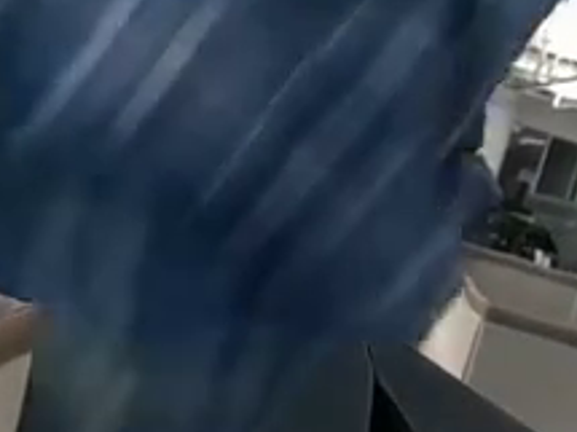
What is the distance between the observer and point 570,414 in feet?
1.495

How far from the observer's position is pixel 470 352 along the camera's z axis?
18.19 inches

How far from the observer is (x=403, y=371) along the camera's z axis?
9.2 cm

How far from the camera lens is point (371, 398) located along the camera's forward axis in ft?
0.283

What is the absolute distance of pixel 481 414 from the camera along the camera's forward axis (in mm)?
81
